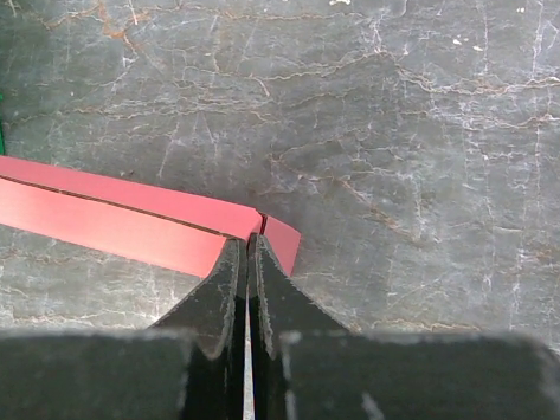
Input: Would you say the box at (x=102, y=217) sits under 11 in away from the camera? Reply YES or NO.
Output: YES.
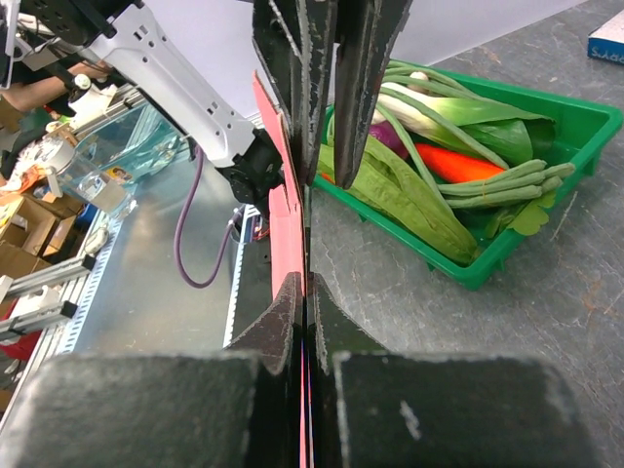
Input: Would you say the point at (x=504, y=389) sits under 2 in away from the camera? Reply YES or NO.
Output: YES.
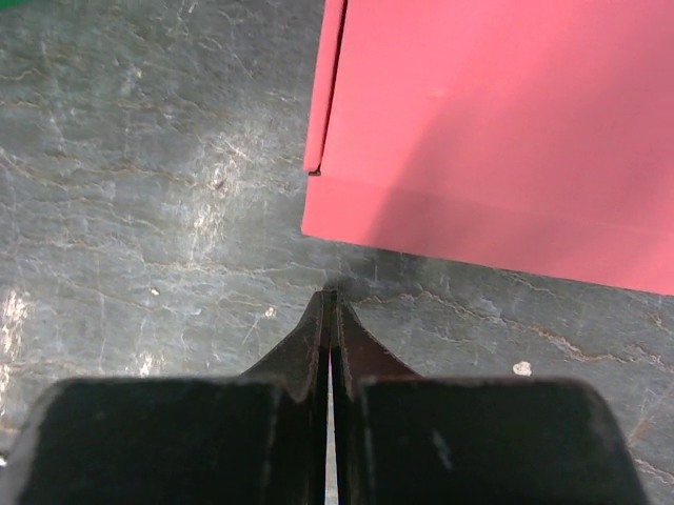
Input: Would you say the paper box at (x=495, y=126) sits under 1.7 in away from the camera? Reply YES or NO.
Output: NO.
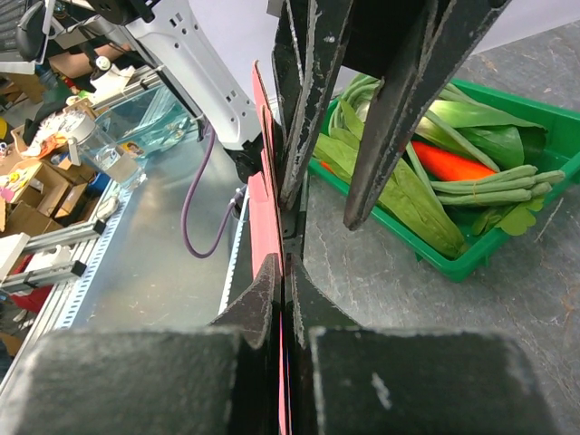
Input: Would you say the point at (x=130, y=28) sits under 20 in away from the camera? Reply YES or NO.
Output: YES.
